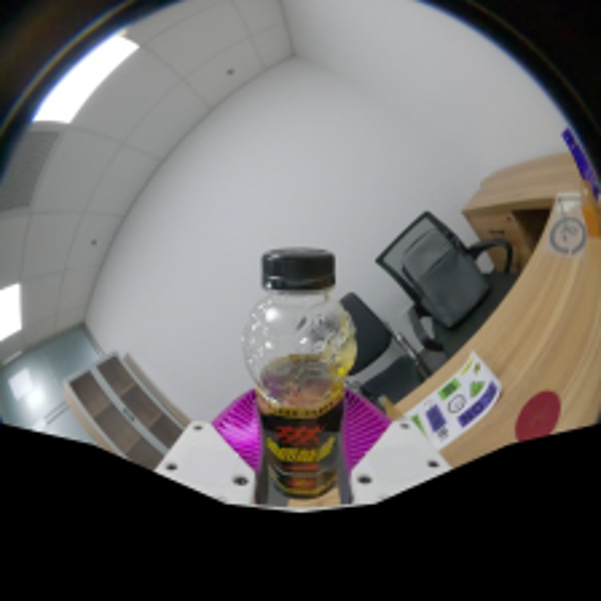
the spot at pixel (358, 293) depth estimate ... 152.1 cm
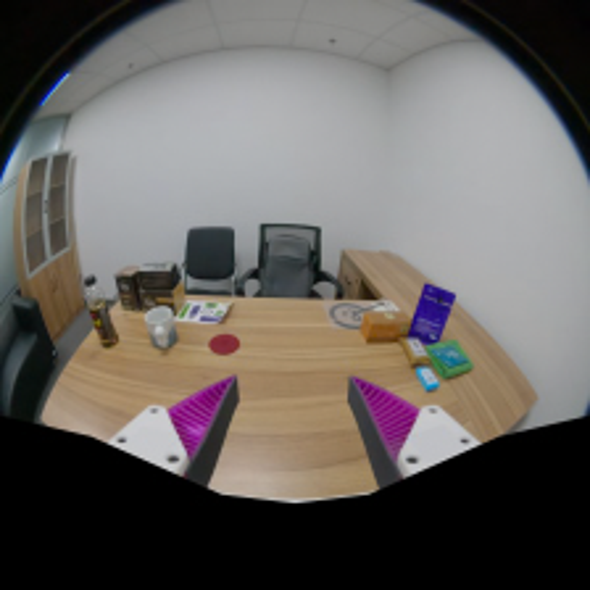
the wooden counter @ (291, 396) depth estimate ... 49.2 cm
